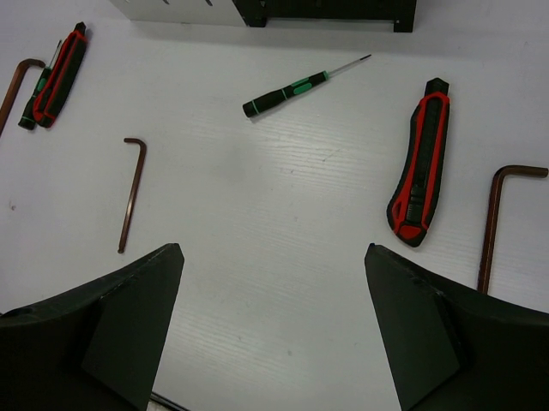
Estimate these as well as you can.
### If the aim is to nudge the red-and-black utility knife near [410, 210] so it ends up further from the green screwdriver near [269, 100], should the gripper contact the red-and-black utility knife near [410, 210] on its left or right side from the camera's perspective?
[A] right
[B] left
[B]

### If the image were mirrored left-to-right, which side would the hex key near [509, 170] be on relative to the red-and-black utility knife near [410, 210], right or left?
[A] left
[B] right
[A]

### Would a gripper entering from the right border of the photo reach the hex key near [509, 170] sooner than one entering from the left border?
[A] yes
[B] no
[A]

